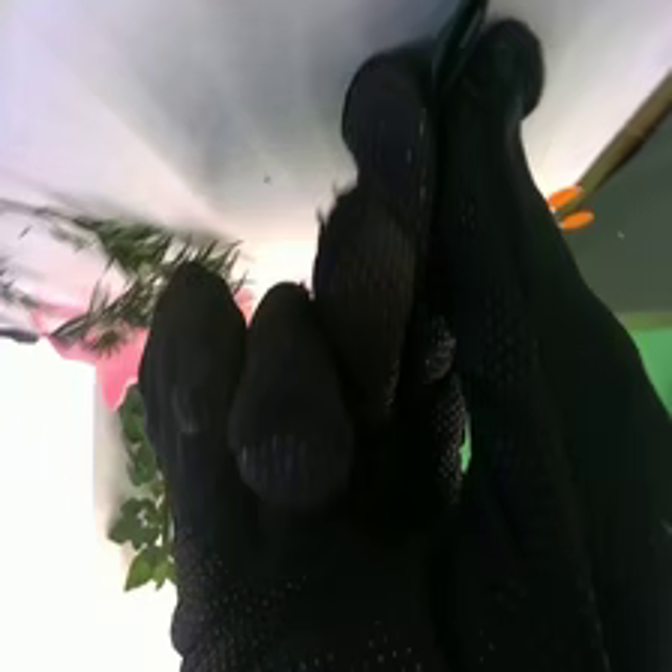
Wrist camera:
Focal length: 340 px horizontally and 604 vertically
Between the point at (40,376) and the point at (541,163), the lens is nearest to the point at (541,163).
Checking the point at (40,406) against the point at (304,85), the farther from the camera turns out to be the point at (40,406).
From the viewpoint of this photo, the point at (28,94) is 8.0 cm away.
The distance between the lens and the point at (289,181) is 11.9 cm.
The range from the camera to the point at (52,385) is 246.2 cm.
